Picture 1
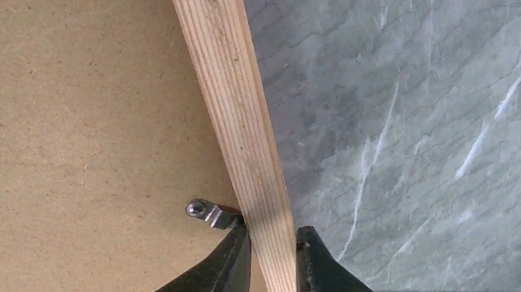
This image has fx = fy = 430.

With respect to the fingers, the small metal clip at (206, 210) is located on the left.
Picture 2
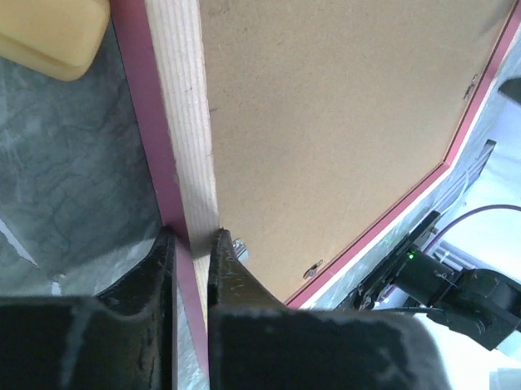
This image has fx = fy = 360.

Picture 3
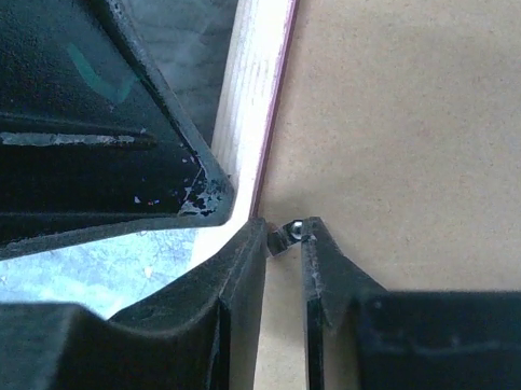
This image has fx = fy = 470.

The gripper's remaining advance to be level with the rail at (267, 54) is 0.037 meters.
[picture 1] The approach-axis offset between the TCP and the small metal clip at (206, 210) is 0.009 meters.
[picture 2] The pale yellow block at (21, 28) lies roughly 0.099 meters from the fingertips.
